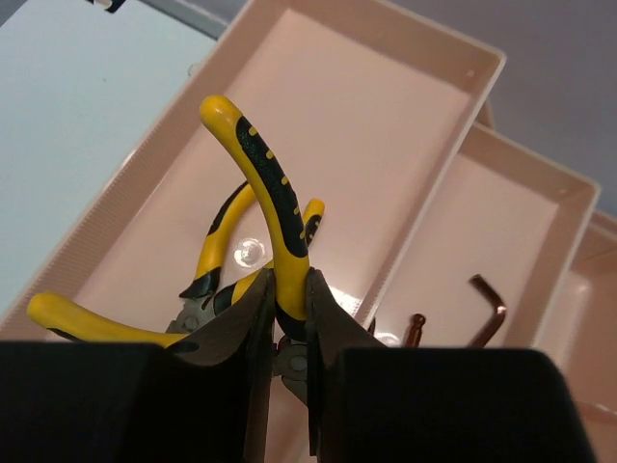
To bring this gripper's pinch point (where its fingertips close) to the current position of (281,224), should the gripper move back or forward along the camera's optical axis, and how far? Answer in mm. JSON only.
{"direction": "back", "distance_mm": 23}

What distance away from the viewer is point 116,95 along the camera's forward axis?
1.596 ft

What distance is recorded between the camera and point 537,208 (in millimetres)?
318

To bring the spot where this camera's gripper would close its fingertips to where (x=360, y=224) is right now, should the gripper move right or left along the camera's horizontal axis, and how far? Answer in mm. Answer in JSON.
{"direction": "right", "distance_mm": 39}

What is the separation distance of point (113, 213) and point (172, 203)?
0.122 feet

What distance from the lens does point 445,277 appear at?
0.30m

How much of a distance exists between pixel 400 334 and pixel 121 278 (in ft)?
0.66

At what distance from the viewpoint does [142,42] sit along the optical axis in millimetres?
509

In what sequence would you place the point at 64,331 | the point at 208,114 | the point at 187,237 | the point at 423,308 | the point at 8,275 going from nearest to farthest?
the point at 208,114 < the point at 64,331 < the point at 187,237 < the point at 423,308 < the point at 8,275

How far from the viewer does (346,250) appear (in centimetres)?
24.1

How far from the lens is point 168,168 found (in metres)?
0.25

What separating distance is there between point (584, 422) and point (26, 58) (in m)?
0.76

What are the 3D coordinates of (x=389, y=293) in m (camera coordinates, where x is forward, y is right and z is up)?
(0.297, 0.064, -0.044)

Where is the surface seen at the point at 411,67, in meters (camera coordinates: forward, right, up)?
(0.274, 0.075, 0.124)

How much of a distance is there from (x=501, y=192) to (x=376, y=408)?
33.6 centimetres

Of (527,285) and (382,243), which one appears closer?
(382,243)

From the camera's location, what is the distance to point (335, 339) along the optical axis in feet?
0.27

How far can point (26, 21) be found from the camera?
0.51 metres

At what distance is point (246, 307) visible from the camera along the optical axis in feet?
0.34

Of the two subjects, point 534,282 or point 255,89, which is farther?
point 534,282

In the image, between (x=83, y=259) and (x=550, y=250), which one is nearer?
(x=83, y=259)

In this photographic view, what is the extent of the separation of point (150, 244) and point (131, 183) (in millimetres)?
40

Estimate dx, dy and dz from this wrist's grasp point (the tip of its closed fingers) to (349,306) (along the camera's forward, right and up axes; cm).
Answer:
(8.2, 3.1, -2.6)

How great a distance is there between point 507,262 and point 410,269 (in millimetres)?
82

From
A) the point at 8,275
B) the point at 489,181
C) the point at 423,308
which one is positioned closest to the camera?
the point at 423,308

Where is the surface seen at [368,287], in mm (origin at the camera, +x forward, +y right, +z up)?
(235, 37, -31)

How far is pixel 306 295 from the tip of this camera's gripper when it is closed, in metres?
0.02
